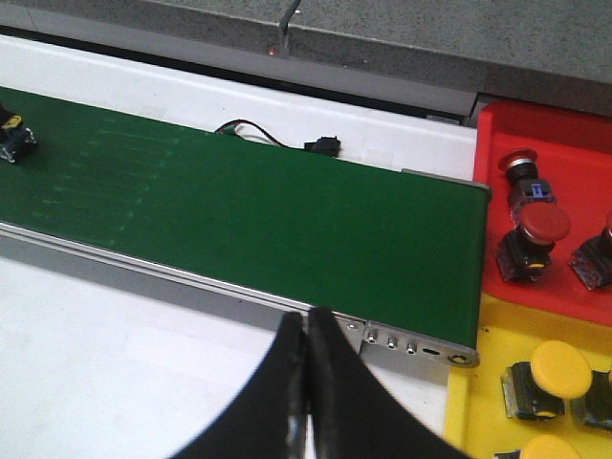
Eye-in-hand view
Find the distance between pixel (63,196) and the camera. 0.409 m.
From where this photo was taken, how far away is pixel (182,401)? 0.374 m.
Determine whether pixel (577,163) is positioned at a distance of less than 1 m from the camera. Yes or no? Yes.
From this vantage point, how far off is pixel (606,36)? 0.503 m.
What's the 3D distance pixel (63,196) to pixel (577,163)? 0.516 m.
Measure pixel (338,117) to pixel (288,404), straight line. 0.516 m.
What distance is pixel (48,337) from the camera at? 0.408 m.
